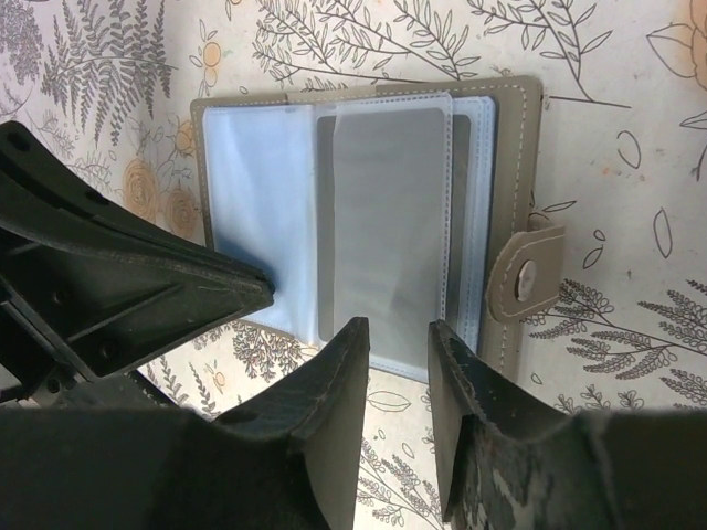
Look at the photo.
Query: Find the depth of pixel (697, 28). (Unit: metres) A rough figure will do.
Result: Approximately 0.11 metres
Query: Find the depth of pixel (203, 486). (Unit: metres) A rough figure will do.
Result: Approximately 0.04 metres
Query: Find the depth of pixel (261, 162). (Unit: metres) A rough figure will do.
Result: Approximately 0.20 metres
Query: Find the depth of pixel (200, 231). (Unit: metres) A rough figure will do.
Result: Approximately 0.25 metres
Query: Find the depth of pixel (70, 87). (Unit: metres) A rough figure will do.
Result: Approximately 0.32 metres
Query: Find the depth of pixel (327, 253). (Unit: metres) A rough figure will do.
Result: Approximately 0.19 metres
